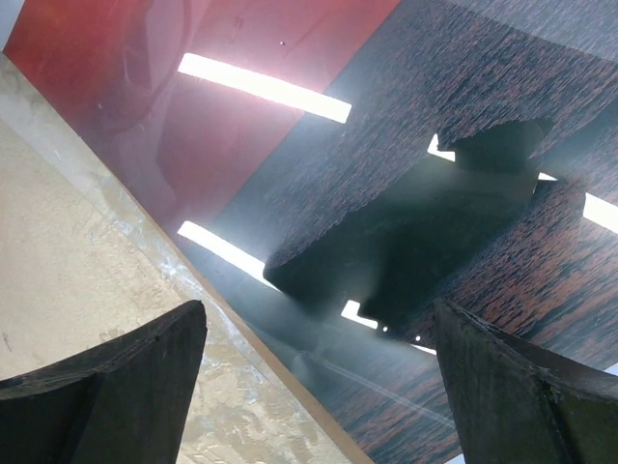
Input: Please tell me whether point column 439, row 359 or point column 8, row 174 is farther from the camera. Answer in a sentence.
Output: For point column 439, row 359 versus point column 8, row 174, the deeper object is point column 8, row 174.
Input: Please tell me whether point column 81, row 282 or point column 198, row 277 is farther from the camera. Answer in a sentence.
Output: For point column 81, row 282 versus point column 198, row 277, the deeper object is point column 81, row 282.
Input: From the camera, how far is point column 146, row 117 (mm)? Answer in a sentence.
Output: The camera depth at point column 146, row 117 is 183 mm.
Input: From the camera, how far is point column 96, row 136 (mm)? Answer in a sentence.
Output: The camera's distance to point column 96, row 136 comes out to 197 mm.
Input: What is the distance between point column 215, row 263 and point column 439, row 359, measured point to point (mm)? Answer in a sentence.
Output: The straight-line distance between point column 215, row 263 and point column 439, row 359 is 102 mm.
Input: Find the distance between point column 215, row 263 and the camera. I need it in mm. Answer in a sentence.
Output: From the look of it, point column 215, row 263 is 187 mm from the camera.
